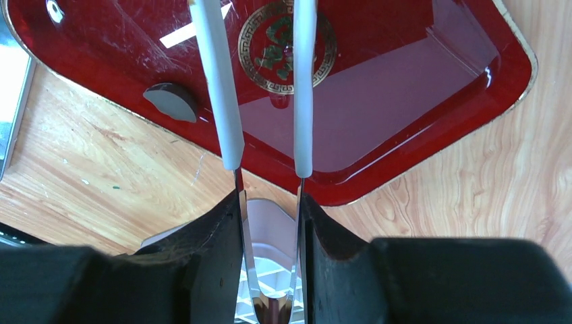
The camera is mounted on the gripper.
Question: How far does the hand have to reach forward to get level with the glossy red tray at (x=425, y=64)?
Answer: 7.1 cm

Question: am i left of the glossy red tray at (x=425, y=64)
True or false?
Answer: True

